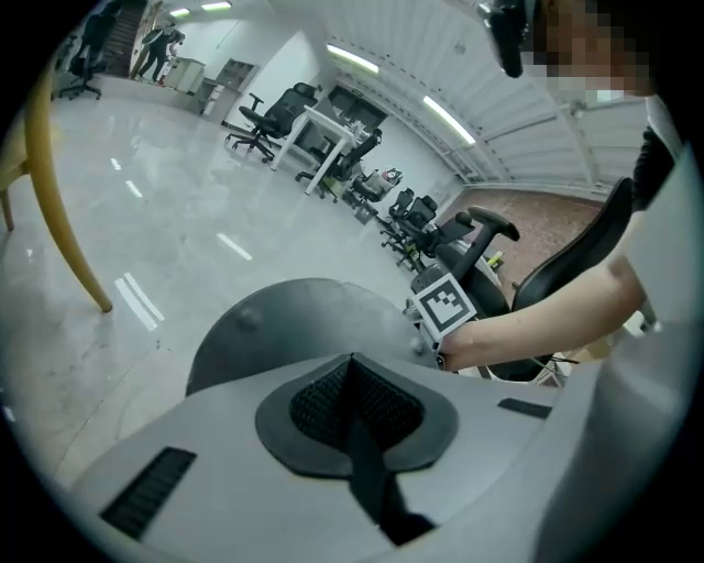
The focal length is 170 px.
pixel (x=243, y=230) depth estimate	0.575 m
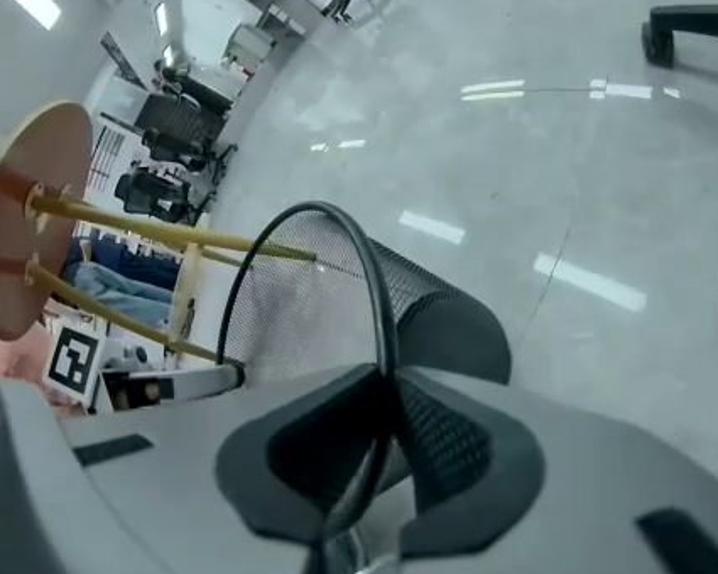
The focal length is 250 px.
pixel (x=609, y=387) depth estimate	0.193 m
